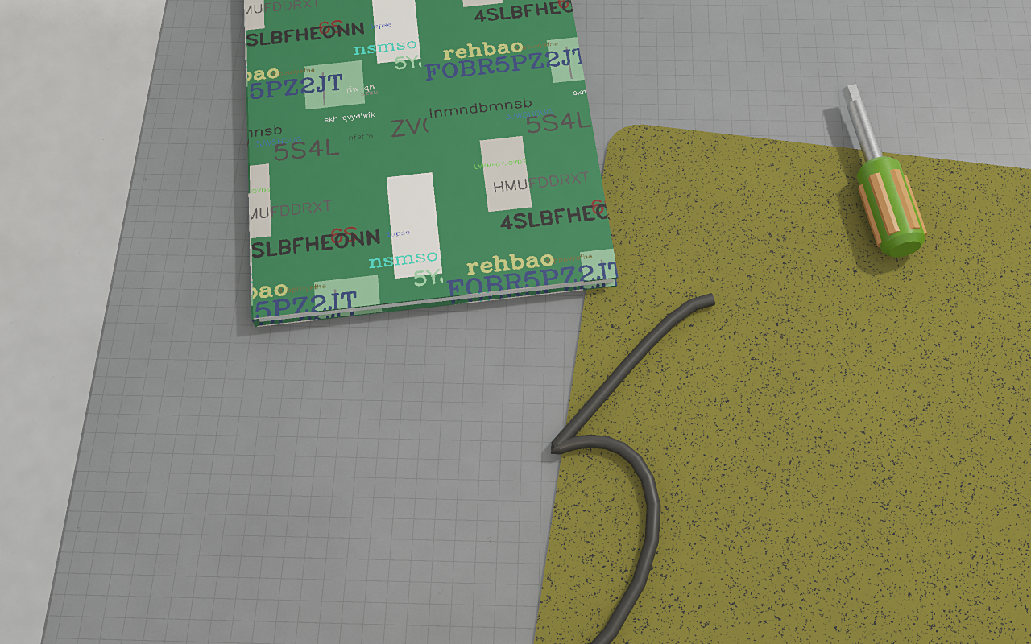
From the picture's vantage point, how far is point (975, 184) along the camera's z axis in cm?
60.0

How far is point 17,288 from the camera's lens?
154.2 cm

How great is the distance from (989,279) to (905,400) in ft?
0.252

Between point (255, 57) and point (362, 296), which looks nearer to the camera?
point (362, 296)

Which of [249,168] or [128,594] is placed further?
[249,168]

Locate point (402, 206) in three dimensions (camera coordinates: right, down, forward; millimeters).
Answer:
(-54, -56, 592)

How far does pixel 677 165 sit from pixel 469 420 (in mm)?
168

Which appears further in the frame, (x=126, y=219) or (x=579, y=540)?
(x=126, y=219)

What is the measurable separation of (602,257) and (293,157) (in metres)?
0.161

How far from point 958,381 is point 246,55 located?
15.15 inches

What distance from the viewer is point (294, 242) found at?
1.917 ft

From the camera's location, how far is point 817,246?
1.927 feet

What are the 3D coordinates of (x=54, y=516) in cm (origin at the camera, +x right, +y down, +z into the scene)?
(-52.9, 22.3, 141.3)

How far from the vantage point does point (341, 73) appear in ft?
2.056

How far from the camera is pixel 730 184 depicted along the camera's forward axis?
1.979 feet

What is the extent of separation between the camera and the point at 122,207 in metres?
1.590

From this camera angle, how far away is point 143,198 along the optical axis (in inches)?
24.00
